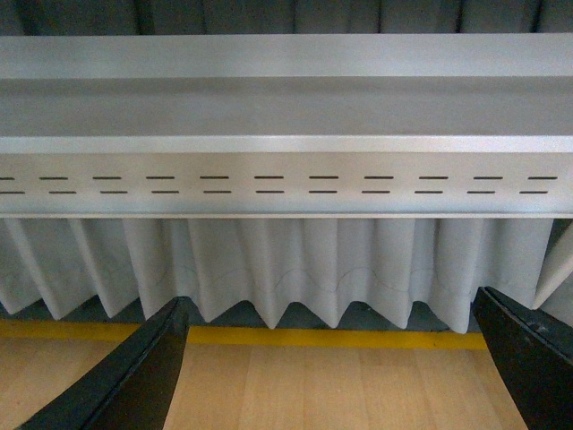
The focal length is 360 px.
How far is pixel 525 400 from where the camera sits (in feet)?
0.268

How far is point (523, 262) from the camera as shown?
0.675 meters

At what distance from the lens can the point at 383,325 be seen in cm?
81.4

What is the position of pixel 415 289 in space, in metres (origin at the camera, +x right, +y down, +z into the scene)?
(0.278, 0.152, 0.766)

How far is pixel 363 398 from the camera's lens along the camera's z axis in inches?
27.18

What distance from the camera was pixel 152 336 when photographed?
8.2cm

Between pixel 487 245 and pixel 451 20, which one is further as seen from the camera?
pixel 487 245

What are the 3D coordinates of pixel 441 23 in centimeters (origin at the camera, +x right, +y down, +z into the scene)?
(23.4, -29.6, 53.4)

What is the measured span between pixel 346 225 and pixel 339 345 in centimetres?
27.2

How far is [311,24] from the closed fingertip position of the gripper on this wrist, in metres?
0.549

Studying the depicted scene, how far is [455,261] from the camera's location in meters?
0.697

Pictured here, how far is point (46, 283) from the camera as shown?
765 millimetres

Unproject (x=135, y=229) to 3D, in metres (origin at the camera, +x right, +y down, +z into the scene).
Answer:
(-0.296, 0.020, 0.695)

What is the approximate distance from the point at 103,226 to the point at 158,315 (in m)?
0.739

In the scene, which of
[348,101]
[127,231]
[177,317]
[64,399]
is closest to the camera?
[64,399]

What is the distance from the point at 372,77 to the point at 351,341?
548 mm

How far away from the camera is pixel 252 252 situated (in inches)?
28.02

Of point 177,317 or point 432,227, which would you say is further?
point 432,227

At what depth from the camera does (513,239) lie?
67.3cm

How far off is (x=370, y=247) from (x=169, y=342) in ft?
2.247

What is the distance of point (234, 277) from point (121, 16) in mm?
507

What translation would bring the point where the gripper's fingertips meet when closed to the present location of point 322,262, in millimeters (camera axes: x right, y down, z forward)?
(64, 63, 619)

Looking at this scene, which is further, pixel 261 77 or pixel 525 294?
pixel 525 294

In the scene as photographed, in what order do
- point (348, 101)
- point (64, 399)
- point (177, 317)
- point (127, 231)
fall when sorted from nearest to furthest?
point (64, 399) → point (177, 317) → point (348, 101) → point (127, 231)

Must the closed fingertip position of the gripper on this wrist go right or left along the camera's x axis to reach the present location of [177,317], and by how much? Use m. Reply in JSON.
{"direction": "left", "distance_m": 0.037}

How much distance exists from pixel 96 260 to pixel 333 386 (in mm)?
554

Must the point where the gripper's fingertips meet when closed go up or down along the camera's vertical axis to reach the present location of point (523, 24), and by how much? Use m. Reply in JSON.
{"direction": "up", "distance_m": 0.324}
